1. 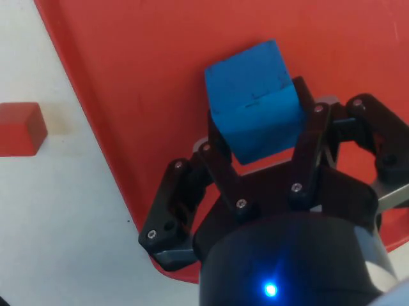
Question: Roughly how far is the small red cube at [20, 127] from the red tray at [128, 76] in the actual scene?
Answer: 8 centimetres

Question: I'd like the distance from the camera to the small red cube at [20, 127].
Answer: 27 centimetres

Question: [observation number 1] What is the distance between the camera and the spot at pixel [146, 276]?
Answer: 42 centimetres

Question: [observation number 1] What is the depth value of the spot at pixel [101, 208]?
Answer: 36 centimetres

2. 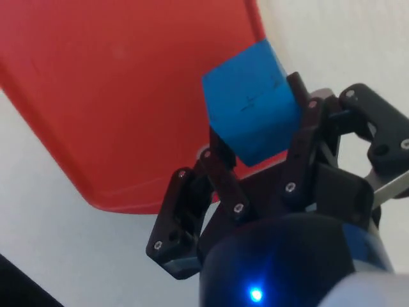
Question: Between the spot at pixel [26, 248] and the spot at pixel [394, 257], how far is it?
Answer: 52 centimetres

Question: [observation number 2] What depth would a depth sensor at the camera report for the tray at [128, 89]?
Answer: 40 centimetres

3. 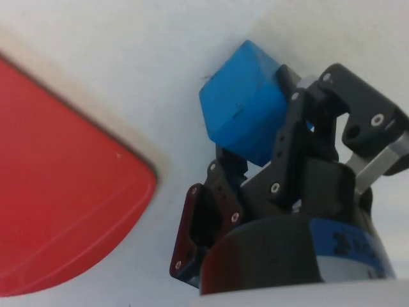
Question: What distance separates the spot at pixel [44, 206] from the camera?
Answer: 36 centimetres

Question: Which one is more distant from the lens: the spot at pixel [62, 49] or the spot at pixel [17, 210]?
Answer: the spot at pixel [17, 210]

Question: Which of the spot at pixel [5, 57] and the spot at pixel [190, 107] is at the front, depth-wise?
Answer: the spot at pixel [5, 57]

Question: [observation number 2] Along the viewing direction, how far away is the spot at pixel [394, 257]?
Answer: 56 centimetres

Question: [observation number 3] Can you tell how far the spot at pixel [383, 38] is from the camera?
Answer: 29 centimetres

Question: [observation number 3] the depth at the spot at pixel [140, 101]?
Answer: 30 centimetres

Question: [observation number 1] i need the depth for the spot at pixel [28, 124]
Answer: 28 centimetres

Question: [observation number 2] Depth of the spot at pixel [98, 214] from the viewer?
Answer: 51 centimetres

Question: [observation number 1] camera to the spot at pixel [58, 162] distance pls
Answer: 33 centimetres

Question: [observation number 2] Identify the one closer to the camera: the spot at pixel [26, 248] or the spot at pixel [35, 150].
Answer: the spot at pixel [35, 150]

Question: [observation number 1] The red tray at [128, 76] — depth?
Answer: 28 centimetres

